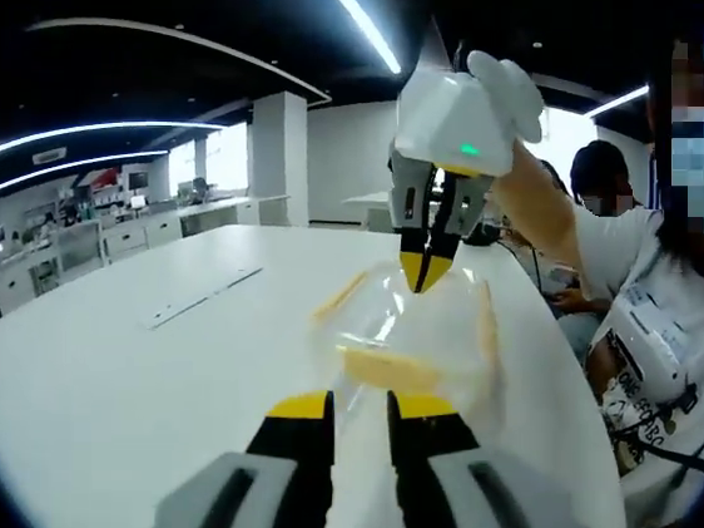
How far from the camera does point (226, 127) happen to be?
192.22 inches

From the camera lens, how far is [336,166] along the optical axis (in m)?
4.88

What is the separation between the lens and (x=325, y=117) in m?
4.71

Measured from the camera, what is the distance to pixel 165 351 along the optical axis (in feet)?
0.83

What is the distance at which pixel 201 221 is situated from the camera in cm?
305.2

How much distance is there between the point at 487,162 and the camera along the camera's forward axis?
116 millimetres

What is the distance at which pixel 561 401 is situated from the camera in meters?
0.16

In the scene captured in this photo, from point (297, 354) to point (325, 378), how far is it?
0.05m

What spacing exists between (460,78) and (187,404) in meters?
0.32

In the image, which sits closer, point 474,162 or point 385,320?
point 474,162

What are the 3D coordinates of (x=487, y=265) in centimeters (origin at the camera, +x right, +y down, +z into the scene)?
(30.8, 0.2, 54.6)

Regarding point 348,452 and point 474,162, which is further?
point 348,452

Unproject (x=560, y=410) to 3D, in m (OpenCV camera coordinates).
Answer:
(0.188, 0.132, 0.155)

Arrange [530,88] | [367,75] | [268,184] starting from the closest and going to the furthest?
[530,88] → [367,75] → [268,184]

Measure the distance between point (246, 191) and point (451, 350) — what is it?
17.753 feet

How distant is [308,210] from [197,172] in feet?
10.09

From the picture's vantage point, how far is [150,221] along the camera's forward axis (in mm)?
1995

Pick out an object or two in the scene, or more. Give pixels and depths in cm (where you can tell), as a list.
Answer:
- table (139,370)
- thin strip (202,297): 40.5 cm
- person (665,332)
